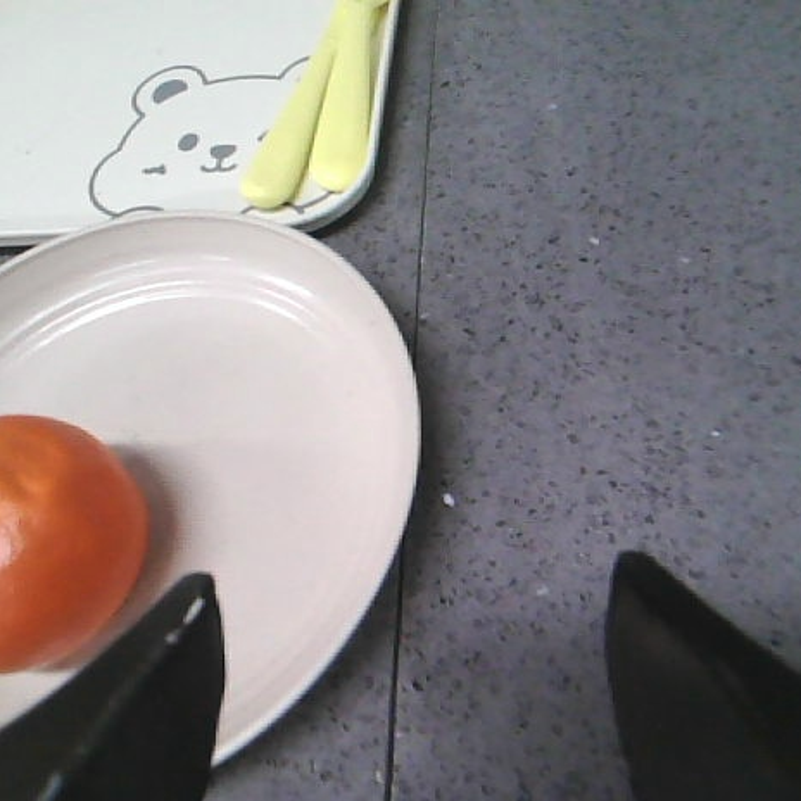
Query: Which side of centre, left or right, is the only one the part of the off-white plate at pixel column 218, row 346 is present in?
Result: left
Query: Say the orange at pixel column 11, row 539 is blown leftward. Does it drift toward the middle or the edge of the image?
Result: the edge
